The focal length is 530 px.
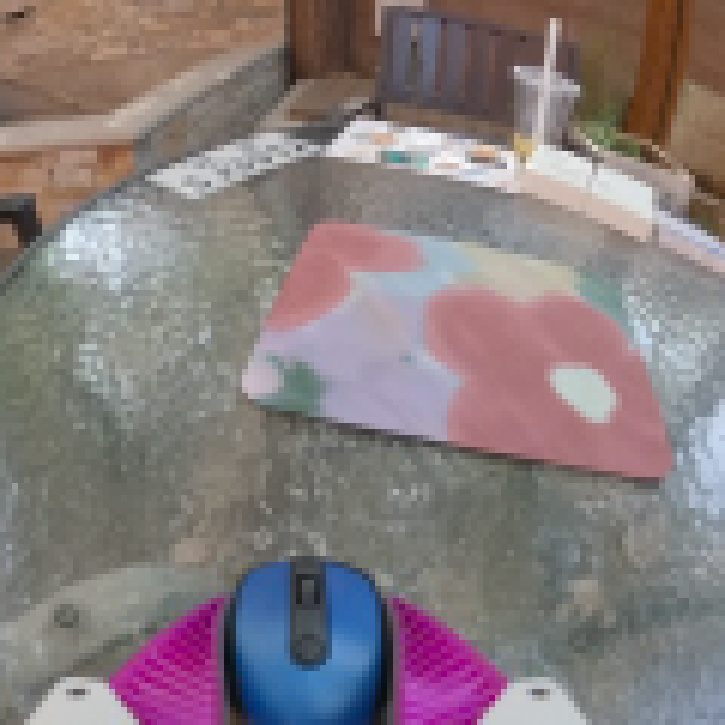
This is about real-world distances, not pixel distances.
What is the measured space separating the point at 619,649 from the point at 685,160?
3719 mm

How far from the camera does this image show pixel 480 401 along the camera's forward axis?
29.4 centimetres

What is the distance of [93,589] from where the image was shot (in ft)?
0.634

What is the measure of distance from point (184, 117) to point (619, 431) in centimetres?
192.9

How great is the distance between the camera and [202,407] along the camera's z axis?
0.275 meters

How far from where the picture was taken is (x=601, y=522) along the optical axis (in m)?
0.244

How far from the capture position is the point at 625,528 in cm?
24.2

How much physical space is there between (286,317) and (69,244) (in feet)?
0.716

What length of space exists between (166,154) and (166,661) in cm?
191.8

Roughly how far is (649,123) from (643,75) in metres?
0.227

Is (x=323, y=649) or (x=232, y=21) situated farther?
(x=232, y=21)

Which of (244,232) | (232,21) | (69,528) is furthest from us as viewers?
(232,21)

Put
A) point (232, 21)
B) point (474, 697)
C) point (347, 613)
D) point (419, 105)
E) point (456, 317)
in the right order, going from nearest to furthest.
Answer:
point (474, 697) → point (347, 613) → point (456, 317) → point (419, 105) → point (232, 21)

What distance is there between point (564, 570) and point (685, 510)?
0.097 meters

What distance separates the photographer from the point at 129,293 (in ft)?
1.132

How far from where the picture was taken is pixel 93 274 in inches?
14.15

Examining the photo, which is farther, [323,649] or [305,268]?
[305,268]

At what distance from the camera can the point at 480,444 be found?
0.272m

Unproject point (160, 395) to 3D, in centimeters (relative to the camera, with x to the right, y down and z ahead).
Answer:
(-11.2, 1.7, 27.9)

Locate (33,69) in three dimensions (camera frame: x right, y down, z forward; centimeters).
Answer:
(-234.7, -228.8, 290.8)

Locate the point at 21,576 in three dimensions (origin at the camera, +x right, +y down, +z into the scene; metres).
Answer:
(-0.154, 0.096, 0.190)

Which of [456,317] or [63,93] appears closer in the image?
[456,317]

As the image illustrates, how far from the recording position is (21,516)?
8.36 inches
